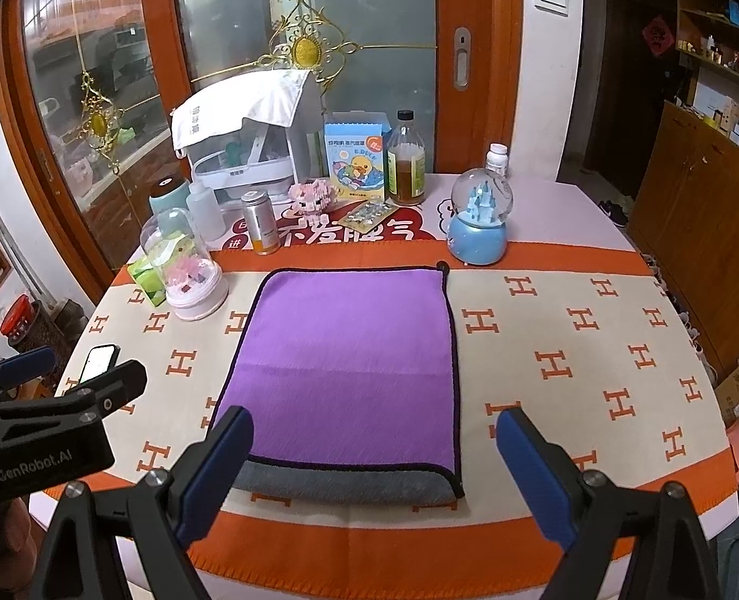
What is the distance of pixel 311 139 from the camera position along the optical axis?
0.729 m

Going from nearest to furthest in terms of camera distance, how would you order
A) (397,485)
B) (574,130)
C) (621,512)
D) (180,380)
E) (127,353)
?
(621,512) → (397,485) → (180,380) → (127,353) → (574,130)

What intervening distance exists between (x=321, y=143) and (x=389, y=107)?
0.640 feet

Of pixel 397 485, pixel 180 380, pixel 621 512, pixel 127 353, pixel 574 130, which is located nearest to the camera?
pixel 621 512

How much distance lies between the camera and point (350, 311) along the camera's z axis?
1.505ft

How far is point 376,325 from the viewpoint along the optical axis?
43.9cm

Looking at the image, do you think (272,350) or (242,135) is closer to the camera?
(272,350)

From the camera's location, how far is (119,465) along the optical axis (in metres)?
0.301

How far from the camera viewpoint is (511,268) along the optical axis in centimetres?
51.3

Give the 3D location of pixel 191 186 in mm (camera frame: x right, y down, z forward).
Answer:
(-354, -231, 558)

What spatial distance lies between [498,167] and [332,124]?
38.9 cm

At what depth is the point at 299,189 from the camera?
0.591m

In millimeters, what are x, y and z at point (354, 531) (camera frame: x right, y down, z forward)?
(-16, 228, 265)

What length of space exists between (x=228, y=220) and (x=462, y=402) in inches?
24.43

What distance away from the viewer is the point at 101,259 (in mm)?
1023

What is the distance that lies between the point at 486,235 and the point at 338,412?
33.7cm

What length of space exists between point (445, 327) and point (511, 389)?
0.122 metres

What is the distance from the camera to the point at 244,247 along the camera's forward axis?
600 millimetres

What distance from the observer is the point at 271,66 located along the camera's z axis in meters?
0.600

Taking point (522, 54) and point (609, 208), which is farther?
point (609, 208)

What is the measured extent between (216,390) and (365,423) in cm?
20.2

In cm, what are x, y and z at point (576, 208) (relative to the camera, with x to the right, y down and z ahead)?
(50.2, -23.1, 66.1)

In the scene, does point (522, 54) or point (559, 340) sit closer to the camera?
point (559, 340)
